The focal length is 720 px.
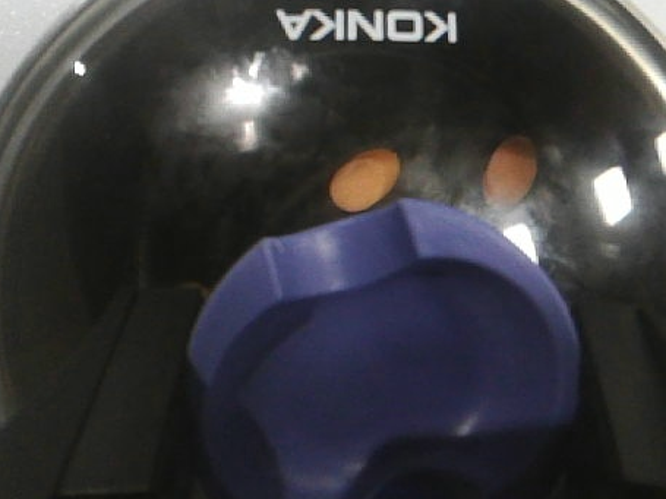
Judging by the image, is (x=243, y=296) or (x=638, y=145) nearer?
(x=243, y=296)

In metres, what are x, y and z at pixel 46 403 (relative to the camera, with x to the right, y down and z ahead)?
(-0.032, 0.017, 0.085)

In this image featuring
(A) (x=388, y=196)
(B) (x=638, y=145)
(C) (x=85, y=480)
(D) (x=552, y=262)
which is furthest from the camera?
(A) (x=388, y=196)

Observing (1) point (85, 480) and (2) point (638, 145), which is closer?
(1) point (85, 480)

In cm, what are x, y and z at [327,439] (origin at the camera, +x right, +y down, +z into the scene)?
(-0.1, 2.4, 9.6)

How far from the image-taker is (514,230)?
0.211 meters

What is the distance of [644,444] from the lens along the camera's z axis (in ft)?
0.277

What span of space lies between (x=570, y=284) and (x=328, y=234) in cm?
12.6

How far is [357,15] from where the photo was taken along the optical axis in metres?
0.186

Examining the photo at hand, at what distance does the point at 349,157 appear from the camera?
0.213m

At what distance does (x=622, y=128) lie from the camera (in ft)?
0.587

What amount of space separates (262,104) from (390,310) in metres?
0.121

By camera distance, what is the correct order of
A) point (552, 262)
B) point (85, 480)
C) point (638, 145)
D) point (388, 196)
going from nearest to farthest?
1. point (85, 480)
2. point (638, 145)
3. point (552, 262)
4. point (388, 196)

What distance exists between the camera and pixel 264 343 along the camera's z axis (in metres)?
0.091

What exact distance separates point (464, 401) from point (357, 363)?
0.048 ft

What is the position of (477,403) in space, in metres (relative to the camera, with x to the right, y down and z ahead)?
(0.019, 0.020, 0.094)

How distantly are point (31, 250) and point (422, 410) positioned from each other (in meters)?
0.119

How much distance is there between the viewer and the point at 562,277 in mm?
199

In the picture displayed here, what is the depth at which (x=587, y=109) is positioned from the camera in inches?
7.24

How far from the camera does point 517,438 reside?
0.310ft

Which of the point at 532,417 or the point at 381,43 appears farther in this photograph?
the point at 381,43

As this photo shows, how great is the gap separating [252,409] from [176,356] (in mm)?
12
